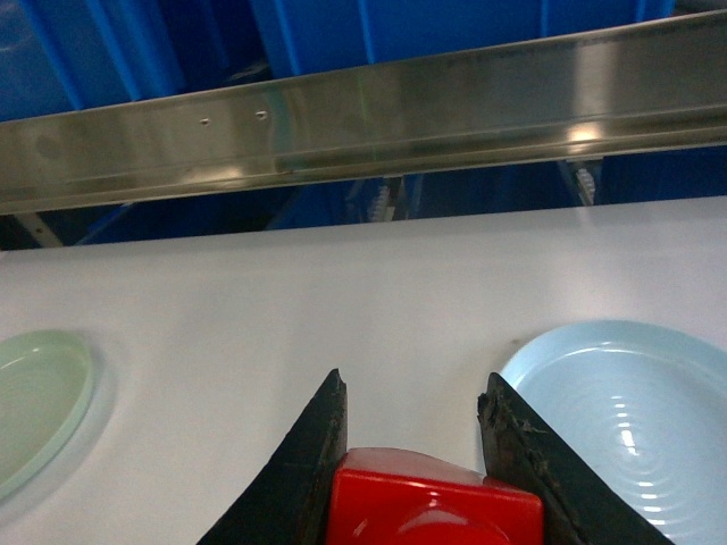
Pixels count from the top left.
Depth comparison between the red block at [432, 506] and the surface at [5, 141]: which is farther?
=> The surface at [5, 141].
Tell me if the surface at [677, 246] is nearer to the camera than 90 cm.
=> Yes.
Say which is nearer to the lens: the surface at [524, 429] or the surface at [592, 374].
=> The surface at [524, 429].
is the surface at [586, 345] closer than 60 cm to the camera
=> Yes.
Can you tell how far the surface at [661, 133] is from the camera (cm)?
=> 37.6 cm.
What's the distance to the surface at [34, 416] from the camera position (cm)?
=> 39.2 cm.
